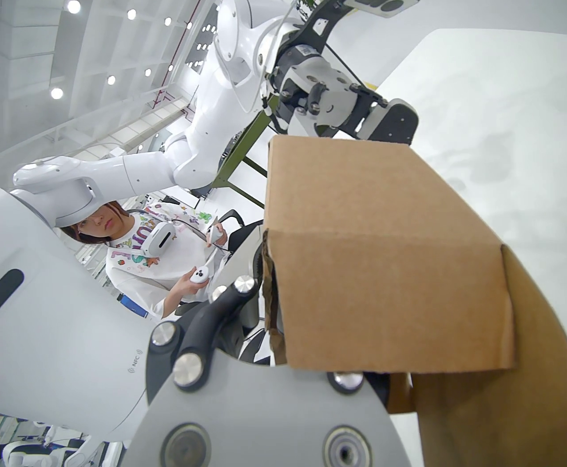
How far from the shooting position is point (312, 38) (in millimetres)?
204

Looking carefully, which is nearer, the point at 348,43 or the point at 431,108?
the point at 431,108

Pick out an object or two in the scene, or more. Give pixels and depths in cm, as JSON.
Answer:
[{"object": "carton", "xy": [377, 264], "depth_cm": 6.5}]

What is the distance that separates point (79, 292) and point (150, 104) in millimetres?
6845

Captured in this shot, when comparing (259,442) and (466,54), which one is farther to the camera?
(466,54)

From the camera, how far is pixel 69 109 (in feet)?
12.024

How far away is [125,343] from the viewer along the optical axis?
0.369 metres

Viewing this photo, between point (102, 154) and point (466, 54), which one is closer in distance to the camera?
point (466, 54)

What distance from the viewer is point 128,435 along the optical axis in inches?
13.85

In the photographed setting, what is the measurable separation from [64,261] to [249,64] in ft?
1.355

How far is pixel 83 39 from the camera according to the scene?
300.1 centimetres

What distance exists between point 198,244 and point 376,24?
8.469ft

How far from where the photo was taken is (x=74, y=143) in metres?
3.979

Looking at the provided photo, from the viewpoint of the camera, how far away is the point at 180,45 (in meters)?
4.613

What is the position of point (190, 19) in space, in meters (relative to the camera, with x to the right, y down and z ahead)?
(-2.180, -5.002, 4.312)

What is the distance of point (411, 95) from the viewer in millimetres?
365

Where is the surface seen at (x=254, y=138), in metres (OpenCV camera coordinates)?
(-0.122, -0.403, 0.867)

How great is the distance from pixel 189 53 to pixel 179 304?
6.434 metres
